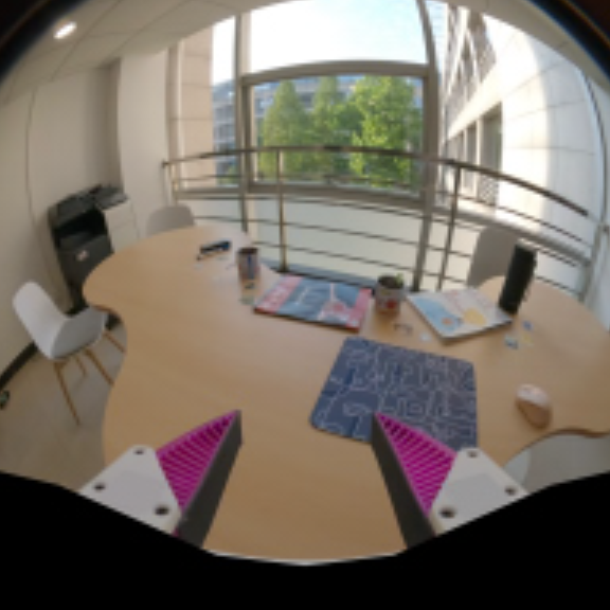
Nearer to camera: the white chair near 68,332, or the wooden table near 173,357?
The wooden table
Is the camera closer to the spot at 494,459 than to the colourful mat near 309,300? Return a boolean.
True
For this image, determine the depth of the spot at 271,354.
586 millimeters
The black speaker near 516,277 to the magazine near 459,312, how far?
235 millimeters
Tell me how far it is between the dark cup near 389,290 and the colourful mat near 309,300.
218 millimeters
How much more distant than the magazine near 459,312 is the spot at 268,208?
1620 millimeters
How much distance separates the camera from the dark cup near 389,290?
652 millimeters
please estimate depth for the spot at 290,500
323 millimeters
